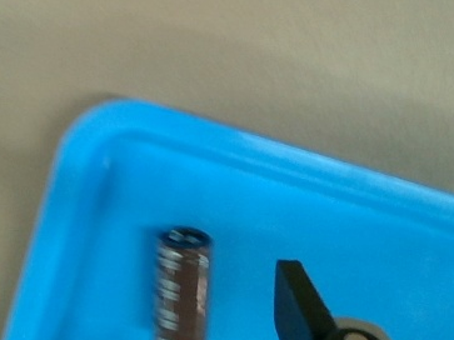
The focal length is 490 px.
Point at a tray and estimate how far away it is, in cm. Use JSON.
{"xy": [384, 261], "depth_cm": 27.8}
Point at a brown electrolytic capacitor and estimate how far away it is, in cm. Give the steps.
Pixel: (183, 291)
Opposite edges: (156, 292), (208, 294)
Apparent size = sqrt((208 - 156)^2 + (294 - 292)^2) = 52 px
True size: about 2.8 cm
Depth = focal length * true size / apparent size = 490 * 2.8 / 52 = 26.4 cm
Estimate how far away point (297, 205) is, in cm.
27.2
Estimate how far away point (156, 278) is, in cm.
26.3
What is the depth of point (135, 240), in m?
0.270
